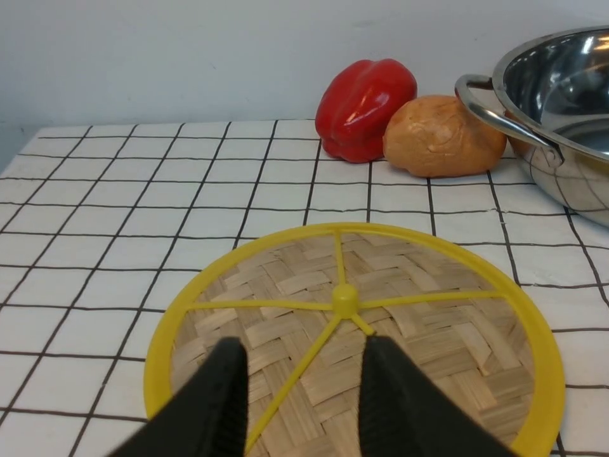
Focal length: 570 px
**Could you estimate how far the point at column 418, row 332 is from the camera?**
29.2 centimetres

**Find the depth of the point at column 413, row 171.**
46.7 centimetres

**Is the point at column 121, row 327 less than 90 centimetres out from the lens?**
yes

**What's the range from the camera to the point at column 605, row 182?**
35.9 centimetres

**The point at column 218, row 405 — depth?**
8.6 centimetres

